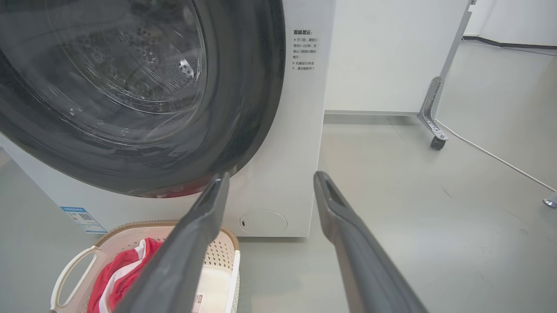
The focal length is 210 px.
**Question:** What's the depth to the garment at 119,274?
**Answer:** 39.4 cm

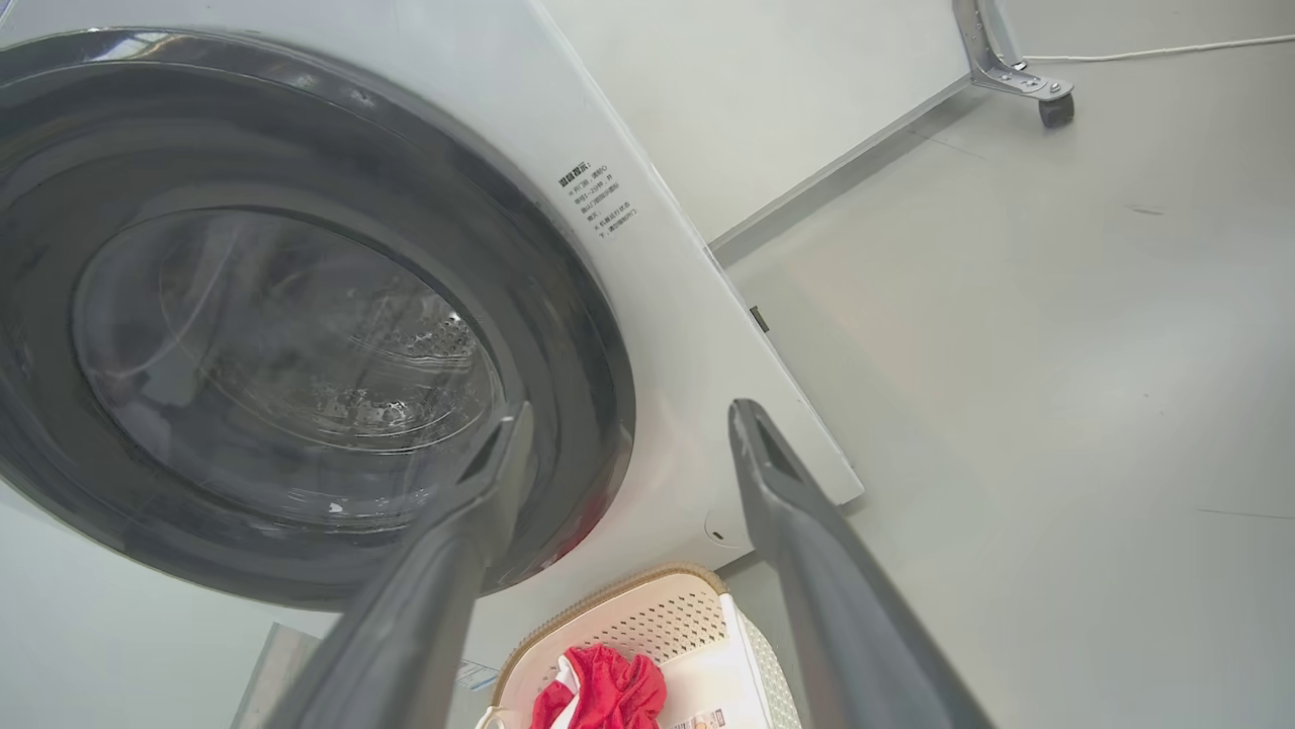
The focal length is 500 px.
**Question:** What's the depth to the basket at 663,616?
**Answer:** 48.2 cm

